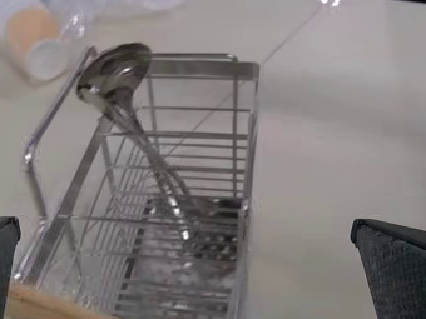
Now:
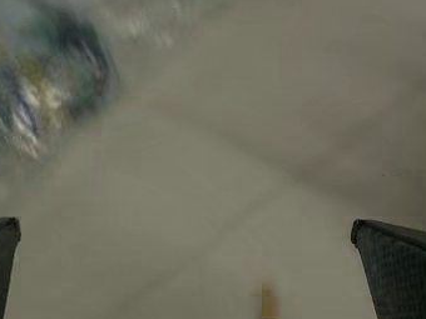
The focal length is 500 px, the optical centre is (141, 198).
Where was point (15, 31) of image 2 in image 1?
out of view
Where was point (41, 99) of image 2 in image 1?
out of view
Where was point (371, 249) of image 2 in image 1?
on the gripper
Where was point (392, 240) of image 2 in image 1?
on the gripper
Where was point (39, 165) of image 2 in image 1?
out of view
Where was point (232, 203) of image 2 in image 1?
out of view
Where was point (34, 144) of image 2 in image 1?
out of view
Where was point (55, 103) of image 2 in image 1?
out of view
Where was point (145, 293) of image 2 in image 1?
out of view
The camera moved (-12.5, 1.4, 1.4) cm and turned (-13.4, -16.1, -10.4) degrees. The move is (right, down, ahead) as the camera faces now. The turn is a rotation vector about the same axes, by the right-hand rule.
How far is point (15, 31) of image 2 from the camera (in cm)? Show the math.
In image 1: out of view, so can't triangulate
Depth by eye ≈ 40.2 cm
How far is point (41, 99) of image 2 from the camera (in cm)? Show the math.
In image 1: out of view, so can't triangulate
Depth by eye ≈ 39.3 cm
